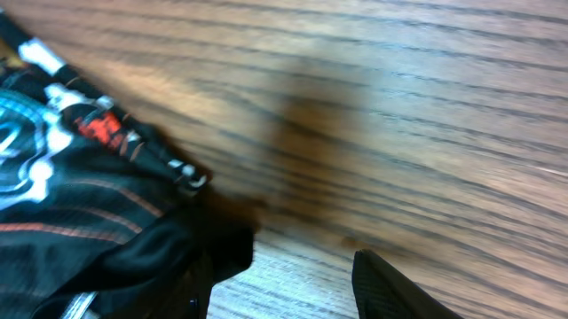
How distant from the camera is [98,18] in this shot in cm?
11.0

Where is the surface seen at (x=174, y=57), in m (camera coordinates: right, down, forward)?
(-0.040, -0.038, 0.108)

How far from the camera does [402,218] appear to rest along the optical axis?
0.342 feet

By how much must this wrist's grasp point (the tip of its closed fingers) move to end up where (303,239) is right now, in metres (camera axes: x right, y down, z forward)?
(0.008, -0.004, 0.016)

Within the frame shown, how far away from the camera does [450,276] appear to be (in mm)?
104

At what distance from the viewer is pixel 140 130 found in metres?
0.11

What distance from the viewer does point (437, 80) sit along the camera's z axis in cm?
9.6

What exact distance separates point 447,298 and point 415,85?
0.259ft

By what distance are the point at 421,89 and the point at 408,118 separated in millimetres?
10

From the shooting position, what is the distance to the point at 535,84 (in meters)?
0.09

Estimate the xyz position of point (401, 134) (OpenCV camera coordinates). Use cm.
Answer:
(4.2, -0.8, 10.0)

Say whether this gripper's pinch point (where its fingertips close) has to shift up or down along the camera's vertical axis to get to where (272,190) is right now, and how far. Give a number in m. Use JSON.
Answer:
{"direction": "up", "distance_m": 0.023}

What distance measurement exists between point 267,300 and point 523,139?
110 millimetres

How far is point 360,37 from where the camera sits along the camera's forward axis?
9.8 cm

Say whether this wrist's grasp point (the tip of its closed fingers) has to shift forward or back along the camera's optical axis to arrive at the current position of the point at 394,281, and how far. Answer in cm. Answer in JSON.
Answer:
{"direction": "back", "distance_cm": 2.7}

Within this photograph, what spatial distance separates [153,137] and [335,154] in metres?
0.07

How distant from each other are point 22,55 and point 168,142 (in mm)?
70

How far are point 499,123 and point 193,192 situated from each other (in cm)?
11.2

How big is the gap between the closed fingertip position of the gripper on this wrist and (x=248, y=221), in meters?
0.02

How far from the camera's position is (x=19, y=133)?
11.4 centimetres

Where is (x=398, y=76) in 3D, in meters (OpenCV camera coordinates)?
(0.040, -0.028, 0.098)

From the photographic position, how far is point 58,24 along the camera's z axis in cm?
11.3
